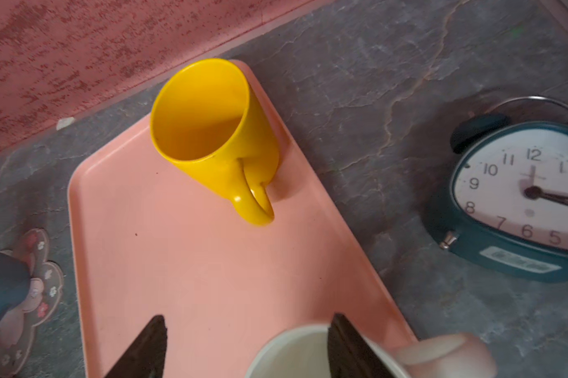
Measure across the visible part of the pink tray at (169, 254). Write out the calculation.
Physical size: about 27.2 cm
Edges: (83, 348), (329, 198)
Size in pixels = sqrt((329 - 83)^2 + (348 - 198)^2) = 288 px
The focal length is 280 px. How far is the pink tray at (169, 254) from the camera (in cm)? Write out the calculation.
Distance from the camera = focal length * physical size / size in pixels = 280 * 27.2 / 288 = 26.4 cm
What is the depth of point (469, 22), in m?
0.252
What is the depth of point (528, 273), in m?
0.166
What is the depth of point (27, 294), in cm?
33.4
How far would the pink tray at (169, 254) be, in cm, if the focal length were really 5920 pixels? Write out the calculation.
Distance from the camera = focal length * physical size / size in pixels = 5920 * 27.2 / 288 = 559.1 cm
